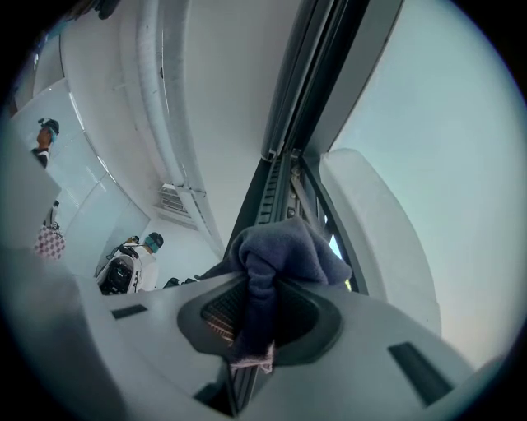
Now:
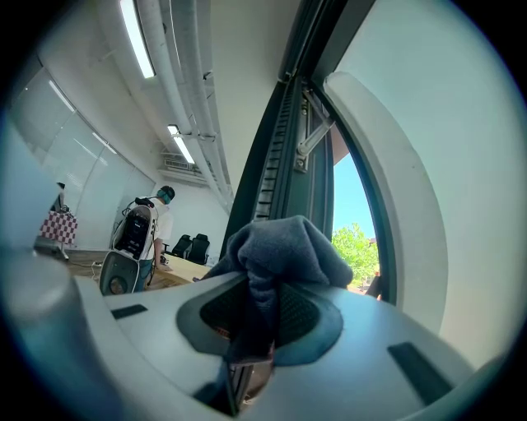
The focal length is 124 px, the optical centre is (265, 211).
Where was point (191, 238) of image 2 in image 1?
[180, 282]
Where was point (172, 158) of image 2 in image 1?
[169, 197]
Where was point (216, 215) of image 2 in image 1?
[207, 257]
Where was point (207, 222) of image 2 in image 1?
[197, 265]
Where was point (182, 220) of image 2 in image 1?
[171, 264]
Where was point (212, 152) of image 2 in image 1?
[203, 205]
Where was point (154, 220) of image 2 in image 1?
[137, 272]
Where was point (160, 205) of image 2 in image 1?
[146, 254]
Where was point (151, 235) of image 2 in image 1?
[133, 287]
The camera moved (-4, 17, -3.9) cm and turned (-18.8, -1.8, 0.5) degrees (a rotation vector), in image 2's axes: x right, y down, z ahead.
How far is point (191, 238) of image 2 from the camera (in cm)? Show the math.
Same point in image 1: (180, 282)
Lens distortion: too large to triangulate
Depth ≈ 338.4 cm
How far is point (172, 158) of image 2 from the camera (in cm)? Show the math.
Same point in image 1: (169, 197)
Lens distortion: too large to triangulate
Depth ≈ 318.7 cm
